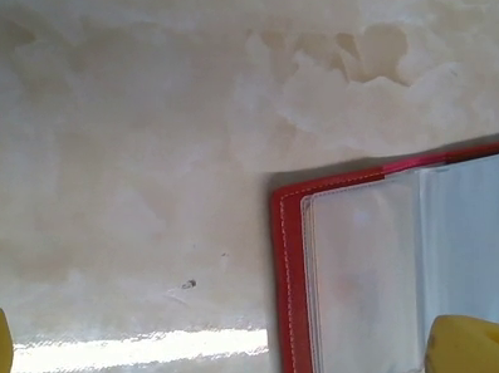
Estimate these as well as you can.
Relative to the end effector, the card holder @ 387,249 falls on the right.
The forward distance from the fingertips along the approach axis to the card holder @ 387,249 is 4.4 in.
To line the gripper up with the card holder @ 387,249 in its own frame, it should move 3.0 in right and 2.4 in down.
